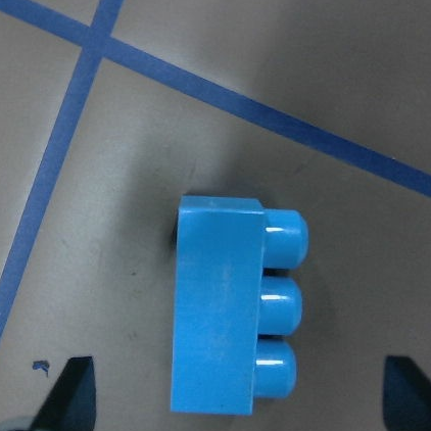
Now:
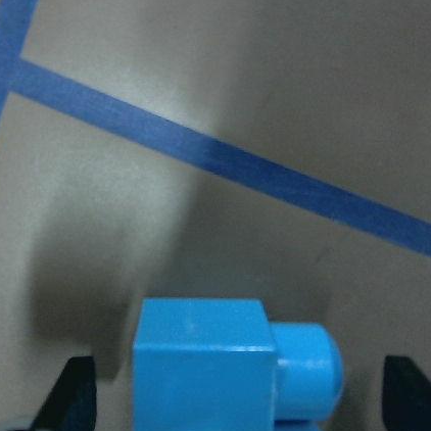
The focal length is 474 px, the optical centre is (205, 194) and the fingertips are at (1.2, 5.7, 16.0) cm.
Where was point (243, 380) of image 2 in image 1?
[243, 232]
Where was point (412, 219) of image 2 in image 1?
[358, 146]
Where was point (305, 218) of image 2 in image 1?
[288, 144]
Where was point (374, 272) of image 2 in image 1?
[332, 182]
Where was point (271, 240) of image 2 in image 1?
[265, 158]
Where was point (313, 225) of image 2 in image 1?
[293, 149]
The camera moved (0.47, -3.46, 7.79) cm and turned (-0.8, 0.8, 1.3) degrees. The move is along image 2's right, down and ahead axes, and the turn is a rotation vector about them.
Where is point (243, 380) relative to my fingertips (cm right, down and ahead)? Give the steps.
Match in image 1: (243, 232)
Lens distortion: small
Corrected for the turn = (243, 232) rotated by (0.8, -0.8, -1.3) degrees = (237, 225)
Parallax in y = 225 − 380 = -155 px
Pixels from centre = 225 − 194 = 31 px
Depth = (focal length × move down − pixels from centre × move ahead) / parallax = (474 × (-3.46) − 31 × 7.79) / (-155) = (-1640.04 − 241.49) / (-155) = -1881.53 / (-155) = 12.1 cm
Right of the camera = (x − centre x) × depth / focal length = (243 − 205) × 12.1 / 474 = 1.0 cm
Down from the camera = (y − centre y) × depth / focal length = (380 − 194) × 12.1 / 474 = 4.7 cm
Offset = (right, down, depth) − fingertips = (1.0, 4.7, 12.1) − (1.2, 5.7, 16.0) = (-0.2, -1.0, -3.9) cm
Between the fingers? maybe
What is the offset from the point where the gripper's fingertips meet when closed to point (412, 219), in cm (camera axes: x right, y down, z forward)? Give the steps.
Match in image 1: (358, 146)
Lens distortion: small
Corrected for the turn = (358, 146) rotated by (0.8, -0.8, -1.3) degrees = (350, 136)
Parallax in y = 136 − 219 = -83 px
Pixels from centre = 136 − 194 = -58 px
Depth = (focal length × move down − pixels from centre × move ahead) / parallax = (474 × (-3.46) − (-58) × 7.79) / (-83) = (-1640.04 − (-451.82)) / (-83) = -1188.22 / (-83) = 14.3 cm
Right of the camera = (x − centre x) × depth / focal length = (412 − 205) × 14.3 / 474 = 6.2 cm
Down from the camera = (y − centre y) × depth / focal length = (219 − 194) × 14.3 / 474 = 0.8 cm
Offset = (right, down, depth) − fingertips = (6.2, 0.8, 14.3) − (1.2, 5.7, 16.0) = (5.0, -4.9, -1.7) cm
Between the fingers? no
